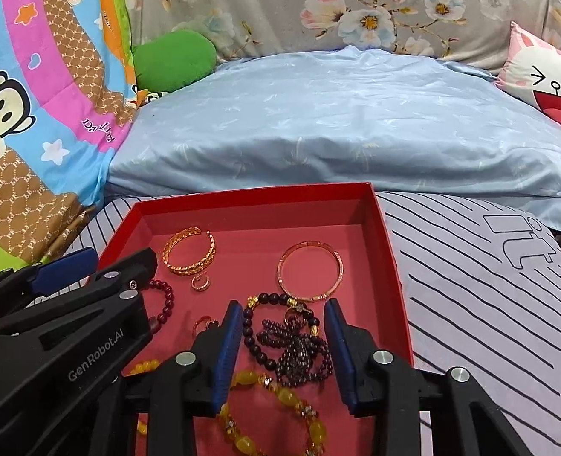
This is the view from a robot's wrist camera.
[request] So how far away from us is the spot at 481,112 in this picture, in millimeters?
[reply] The spot at 481,112 has a depth from the camera of 398 millimeters.
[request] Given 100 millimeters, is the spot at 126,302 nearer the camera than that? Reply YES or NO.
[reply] YES
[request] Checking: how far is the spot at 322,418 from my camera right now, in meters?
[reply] The spot at 322,418 appears at a camera distance of 0.130 meters.
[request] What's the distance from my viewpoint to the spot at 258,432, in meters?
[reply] The estimated depth of the spot at 258,432 from the camera is 0.128 meters.
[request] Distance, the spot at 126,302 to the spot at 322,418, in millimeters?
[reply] The straight-line distance between the spot at 126,302 and the spot at 322,418 is 132 millimeters.
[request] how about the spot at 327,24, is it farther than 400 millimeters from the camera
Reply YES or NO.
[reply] YES
